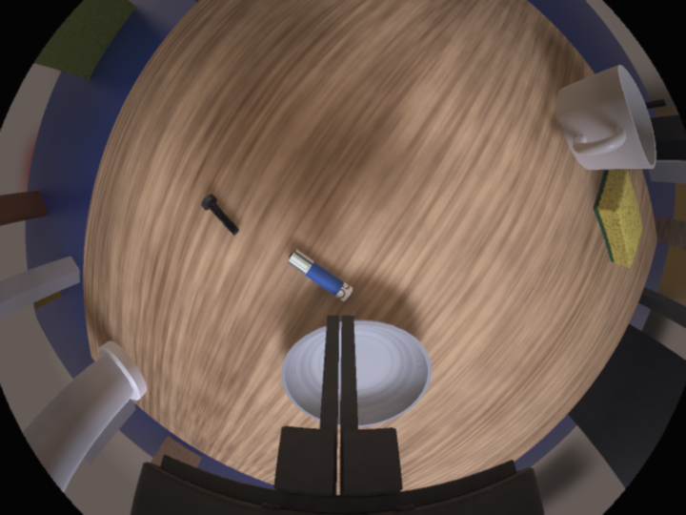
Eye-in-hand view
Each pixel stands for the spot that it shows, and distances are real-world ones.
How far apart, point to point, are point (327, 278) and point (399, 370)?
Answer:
9 centimeters
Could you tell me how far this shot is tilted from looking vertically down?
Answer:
13 deg
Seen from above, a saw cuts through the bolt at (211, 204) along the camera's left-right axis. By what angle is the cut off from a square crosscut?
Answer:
49 deg
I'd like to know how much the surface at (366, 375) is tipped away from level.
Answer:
0 deg
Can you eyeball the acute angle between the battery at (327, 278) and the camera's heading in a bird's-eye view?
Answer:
59 deg
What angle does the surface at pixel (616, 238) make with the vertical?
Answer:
0 deg
